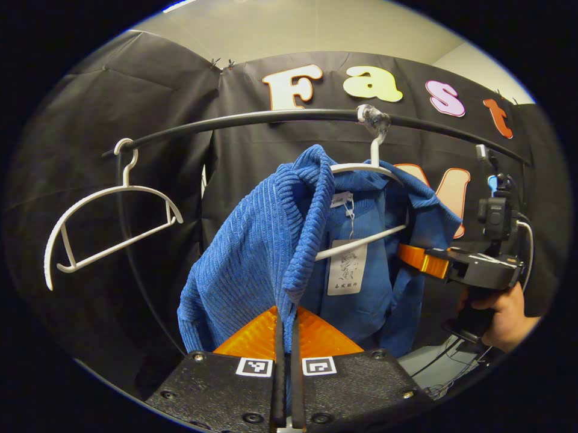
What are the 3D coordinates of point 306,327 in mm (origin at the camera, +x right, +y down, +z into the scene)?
(11, 77, 99)

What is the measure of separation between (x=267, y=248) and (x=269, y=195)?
4.2cm

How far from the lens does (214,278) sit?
0.417ft

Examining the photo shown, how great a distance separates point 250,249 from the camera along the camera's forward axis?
131 mm

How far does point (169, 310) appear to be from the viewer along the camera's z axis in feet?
1.98

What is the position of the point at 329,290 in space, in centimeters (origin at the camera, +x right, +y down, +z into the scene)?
(5.0, 10.5, 21.9)

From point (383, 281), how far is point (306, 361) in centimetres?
22.3

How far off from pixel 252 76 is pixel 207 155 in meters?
0.55

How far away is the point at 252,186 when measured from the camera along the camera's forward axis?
0.77 meters

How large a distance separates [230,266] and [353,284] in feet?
0.56

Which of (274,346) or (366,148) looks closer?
(274,346)

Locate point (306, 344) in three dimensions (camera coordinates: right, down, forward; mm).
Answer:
(10, 76, 79)

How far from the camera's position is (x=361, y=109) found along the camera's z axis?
0.18m

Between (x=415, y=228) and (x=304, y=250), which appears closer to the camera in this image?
(x=304, y=250)

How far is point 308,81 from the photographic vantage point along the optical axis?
662 millimetres

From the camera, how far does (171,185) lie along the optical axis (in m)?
0.59

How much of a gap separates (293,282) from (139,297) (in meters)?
0.71

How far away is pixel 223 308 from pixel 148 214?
22.25 inches

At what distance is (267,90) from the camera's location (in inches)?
28.10

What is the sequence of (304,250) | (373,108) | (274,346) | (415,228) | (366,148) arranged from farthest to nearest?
(366,148) > (415,228) > (373,108) > (304,250) > (274,346)

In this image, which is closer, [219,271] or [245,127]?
[219,271]

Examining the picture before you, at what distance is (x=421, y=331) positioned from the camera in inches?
22.50

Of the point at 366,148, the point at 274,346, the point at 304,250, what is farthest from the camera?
the point at 366,148
